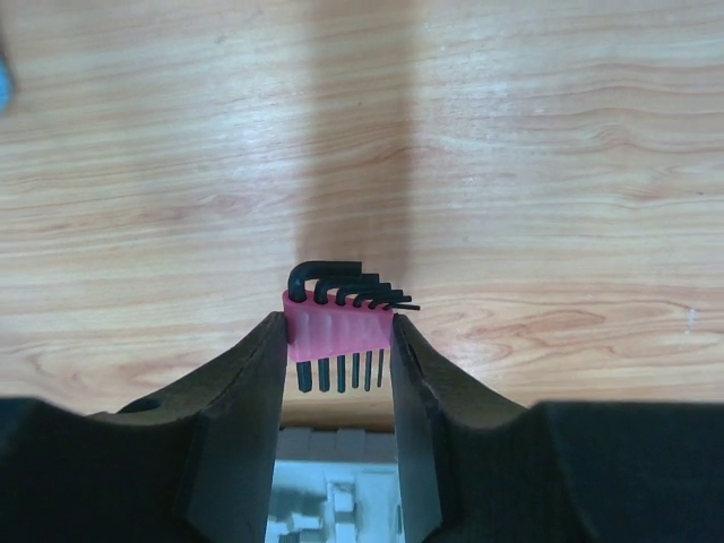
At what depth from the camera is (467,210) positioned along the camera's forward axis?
0.147 metres

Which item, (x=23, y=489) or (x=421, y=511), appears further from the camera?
(x=421, y=511)

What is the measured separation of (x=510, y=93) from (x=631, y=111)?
0.118 ft

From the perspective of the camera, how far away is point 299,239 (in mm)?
156

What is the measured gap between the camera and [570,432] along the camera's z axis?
0.033 meters

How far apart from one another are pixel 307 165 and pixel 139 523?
109mm

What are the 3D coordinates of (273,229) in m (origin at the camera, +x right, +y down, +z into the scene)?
(-0.030, -0.014, 0.154)

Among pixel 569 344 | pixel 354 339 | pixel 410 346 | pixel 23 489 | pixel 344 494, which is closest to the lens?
pixel 23 489

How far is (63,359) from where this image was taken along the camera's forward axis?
7.80 inches

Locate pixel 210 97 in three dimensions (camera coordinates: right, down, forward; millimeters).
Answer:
(-43, -50, 128)

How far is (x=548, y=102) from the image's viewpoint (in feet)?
0.411

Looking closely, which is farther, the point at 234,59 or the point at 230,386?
the point at 234,59

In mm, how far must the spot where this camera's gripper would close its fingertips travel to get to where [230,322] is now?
56

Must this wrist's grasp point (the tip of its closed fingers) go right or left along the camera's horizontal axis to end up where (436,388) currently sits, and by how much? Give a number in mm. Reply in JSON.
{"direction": "right", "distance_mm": 21}

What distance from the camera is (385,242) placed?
0.510 feet

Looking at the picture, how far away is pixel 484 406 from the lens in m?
0.074

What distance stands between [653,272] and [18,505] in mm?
183

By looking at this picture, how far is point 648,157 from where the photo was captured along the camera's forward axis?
13.4 centimetres

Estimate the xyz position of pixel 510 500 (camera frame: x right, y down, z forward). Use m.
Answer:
(0.014, 0.022, 0.042)

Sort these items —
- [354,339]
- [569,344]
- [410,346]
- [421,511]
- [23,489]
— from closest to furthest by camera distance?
1. [23,489]
2. [421,511]
3. [410,346]
4. [354,339]
5. [569,344]

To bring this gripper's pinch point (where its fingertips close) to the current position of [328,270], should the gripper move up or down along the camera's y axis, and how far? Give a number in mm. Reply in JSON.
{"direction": "up", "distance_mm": 19}

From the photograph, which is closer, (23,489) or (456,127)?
(23,489)

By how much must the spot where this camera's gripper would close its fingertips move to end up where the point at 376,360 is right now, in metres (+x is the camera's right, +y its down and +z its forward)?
(0.013, 0.015, 0.017)

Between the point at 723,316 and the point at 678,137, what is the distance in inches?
3.31

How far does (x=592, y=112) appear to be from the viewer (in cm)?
12.7

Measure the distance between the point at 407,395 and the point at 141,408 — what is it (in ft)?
0.160

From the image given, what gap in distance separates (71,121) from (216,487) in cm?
12.2
